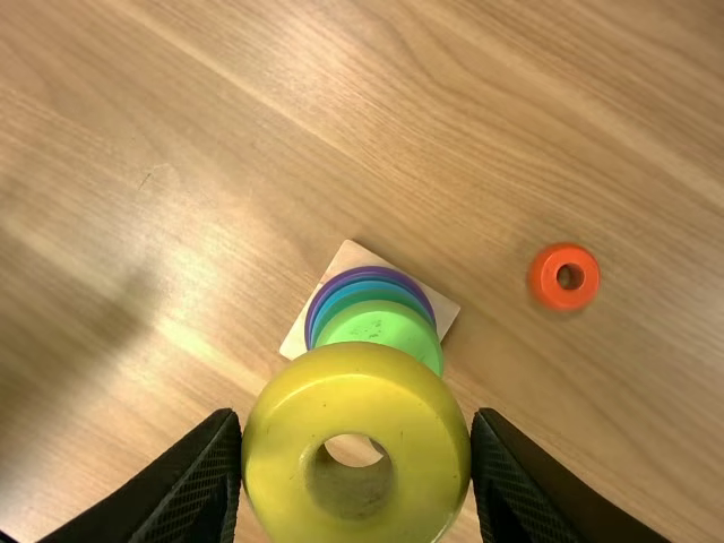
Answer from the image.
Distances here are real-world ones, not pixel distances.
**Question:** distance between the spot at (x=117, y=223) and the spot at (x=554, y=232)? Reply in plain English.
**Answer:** As the crow flies, the spot at (x=117, y=223) to the spot at (x=554, y=232) is 292 millimeters.

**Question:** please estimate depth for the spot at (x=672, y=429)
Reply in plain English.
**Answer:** Looking through the camera, the spot at (x=672, y=429) is about 294 millimeters away.

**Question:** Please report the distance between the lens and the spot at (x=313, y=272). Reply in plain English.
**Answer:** The estimated depth of the spot at (x=313, y=272) from the camera is 292 millimeters.

